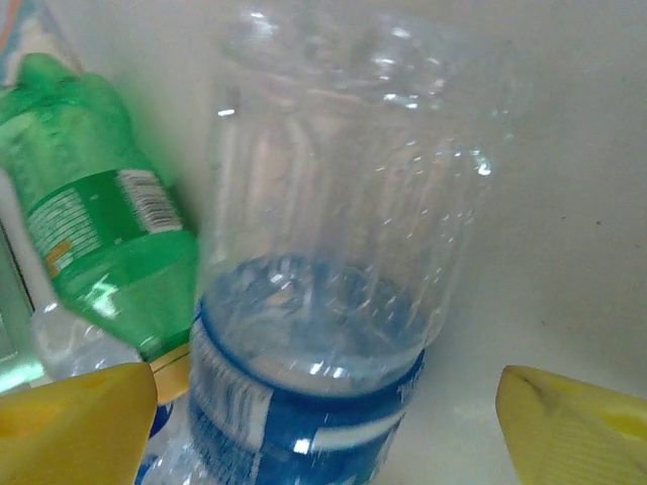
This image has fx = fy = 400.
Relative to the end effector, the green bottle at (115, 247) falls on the left.
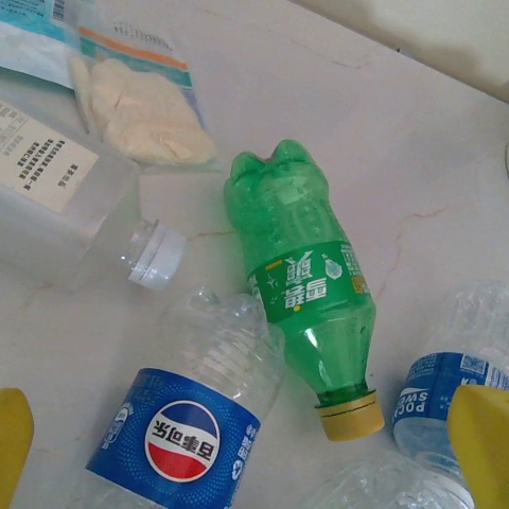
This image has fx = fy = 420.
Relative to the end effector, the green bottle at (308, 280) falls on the right.
